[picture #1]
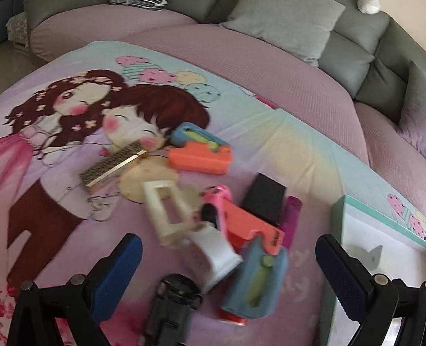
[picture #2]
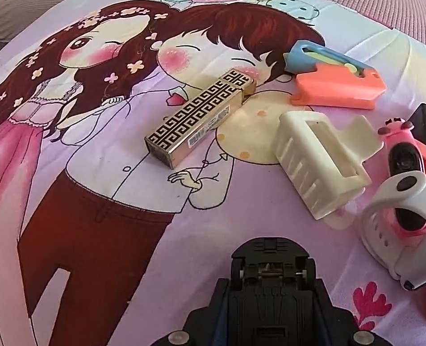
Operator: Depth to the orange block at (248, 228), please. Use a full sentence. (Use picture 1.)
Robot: The range from the camera to the orange block at (248, 228) is 0.167 m.
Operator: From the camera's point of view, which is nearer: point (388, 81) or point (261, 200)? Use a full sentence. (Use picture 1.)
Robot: In the comparison between point (388, 81) and point (261, 200), the closer to the camera is point (261, 200).
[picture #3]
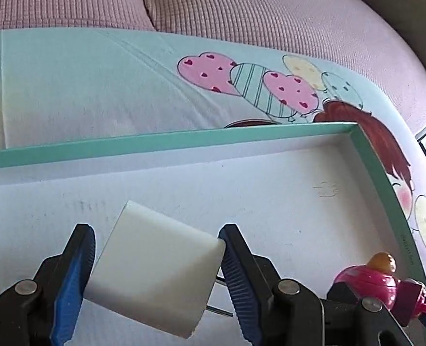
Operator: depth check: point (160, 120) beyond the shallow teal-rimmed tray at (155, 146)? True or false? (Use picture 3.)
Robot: True
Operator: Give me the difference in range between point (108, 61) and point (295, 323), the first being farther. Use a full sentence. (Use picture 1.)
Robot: Subtracting the depth of point (295, 323) from that of point (108, 61) gives 0.172 m.
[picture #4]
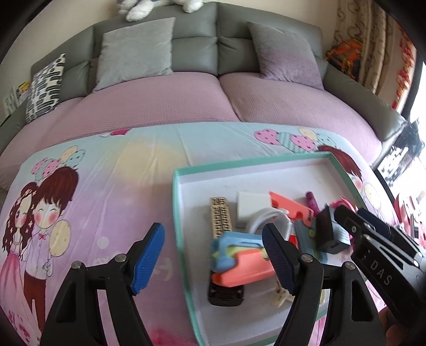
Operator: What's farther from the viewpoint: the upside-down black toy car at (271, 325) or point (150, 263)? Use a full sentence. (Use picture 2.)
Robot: Measured from the camera, the farther of the upside-down black toy car at (271, 325) and point (150, 263) is point (150, 263).
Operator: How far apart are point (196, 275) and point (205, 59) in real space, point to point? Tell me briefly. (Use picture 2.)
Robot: As the crow flies, point (196, 275) to point (205, 59) is 0.156 m.
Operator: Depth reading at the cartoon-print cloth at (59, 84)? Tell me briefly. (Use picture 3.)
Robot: The depth of the cartoon-print cloth at (59, 84) is 0.186 m.
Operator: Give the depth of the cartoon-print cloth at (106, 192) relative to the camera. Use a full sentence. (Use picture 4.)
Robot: The z-distance from the camera to the cartoon-print cloth at (106, 192) is 0.221 m.
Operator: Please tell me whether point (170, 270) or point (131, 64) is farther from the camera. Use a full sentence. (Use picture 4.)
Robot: Of point (170, 270) and point (131, 64), the one with the larger depth is point (131, 64).
